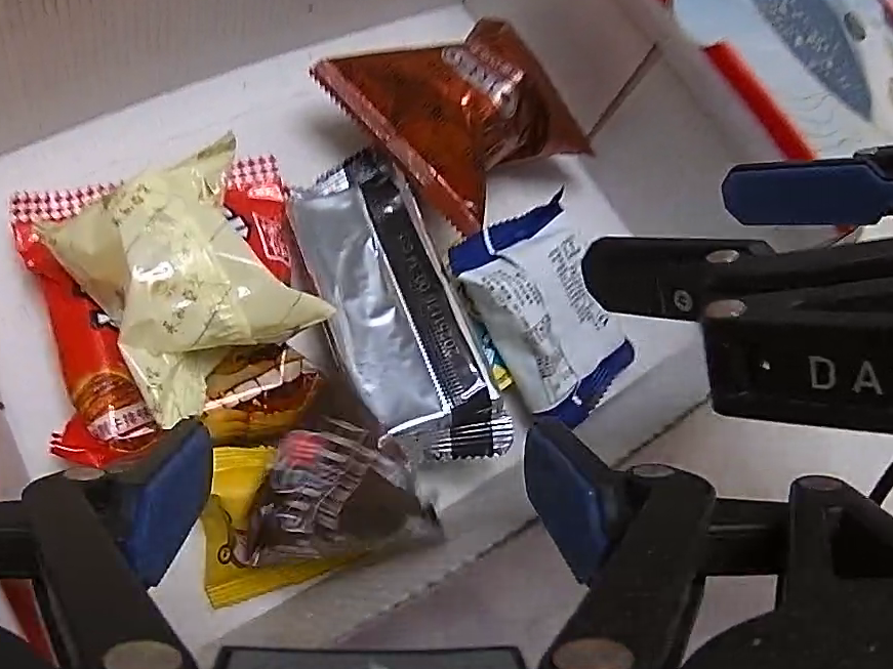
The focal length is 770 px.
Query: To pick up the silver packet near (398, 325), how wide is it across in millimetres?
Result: 46
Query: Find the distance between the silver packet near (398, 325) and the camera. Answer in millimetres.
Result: 258
